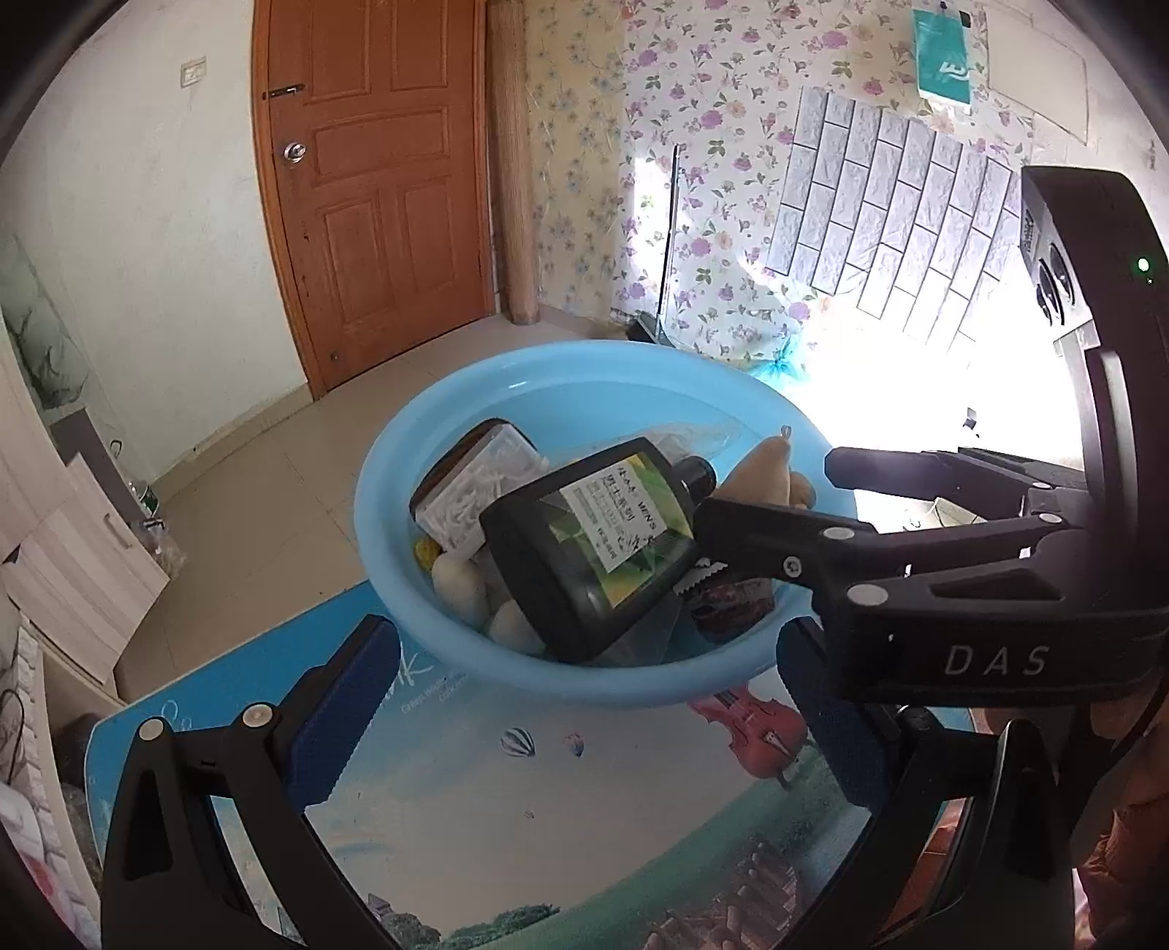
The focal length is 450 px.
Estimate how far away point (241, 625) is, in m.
0.772
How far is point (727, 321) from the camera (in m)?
1.305
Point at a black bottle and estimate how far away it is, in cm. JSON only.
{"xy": [586, 546], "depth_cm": 14.7}
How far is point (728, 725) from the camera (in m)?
0.207
